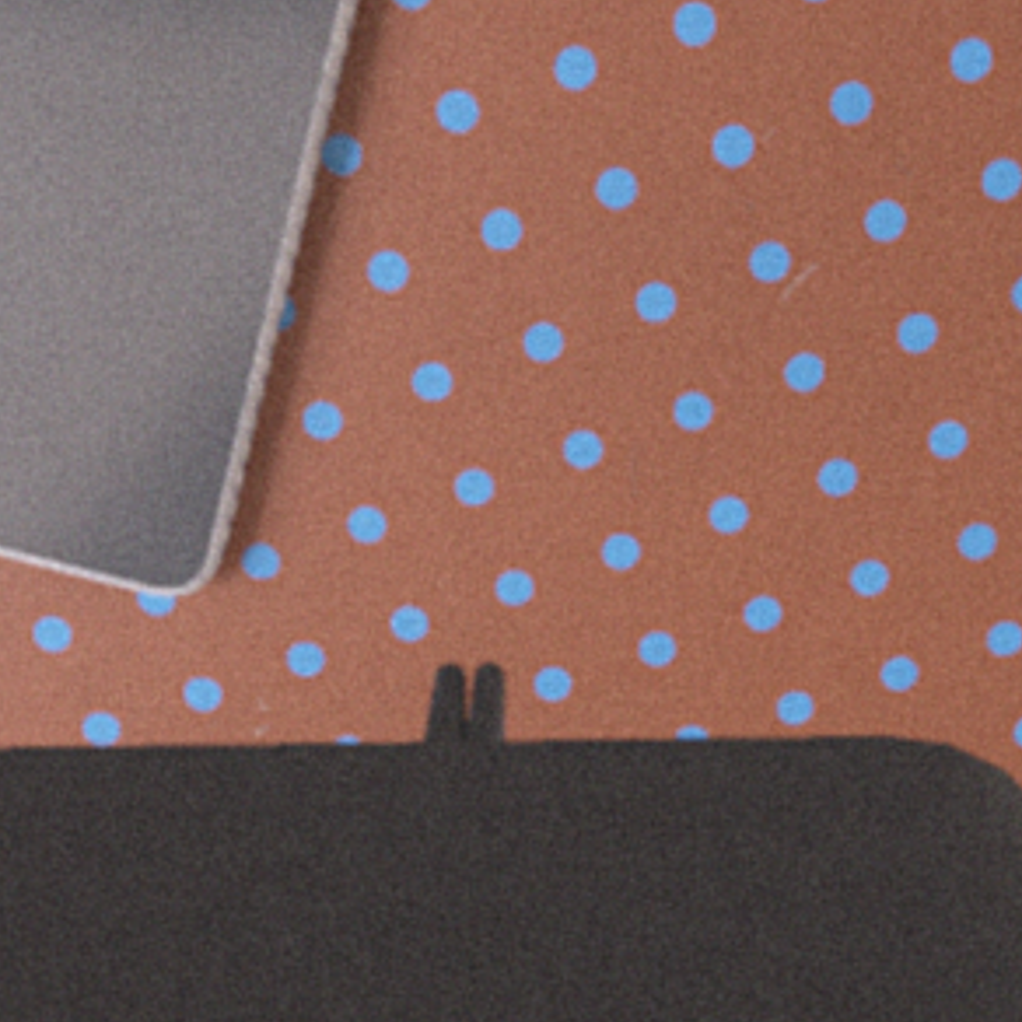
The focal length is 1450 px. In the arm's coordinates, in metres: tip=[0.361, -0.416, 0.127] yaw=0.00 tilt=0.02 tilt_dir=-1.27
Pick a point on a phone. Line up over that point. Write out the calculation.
Phone: pixel (99, 173)
Where the gripper would land: (500, 417)
Error right in the image ≈ -0.071 m
Error up in the image ≈ 0.048 m
Image right, in the arm's axes = (cos(yaw), sin(yaw)) = (cos(0.00), sin(0.00)) = (1.000, 0.000)
Image up, in the arm's axes = (-sin(yaw), cos(yaw)) = (0.000, 1.000)
Move = error right × image right + error up × image up = -0.071 × (1.000, 0.000) + 0.048 × (0.000, 1.000) = (-0.071, 0.048) m
Goal = tip + move = (0.361, -0.416) + (-0.071, 0.048) = (0.290, -0.368) m
Length of the move = √((-0.071)² + 0.048²) = 0.086 m
Lined up to begin with (within 0.02 m)? 0.086 ≥ 0.02, so no
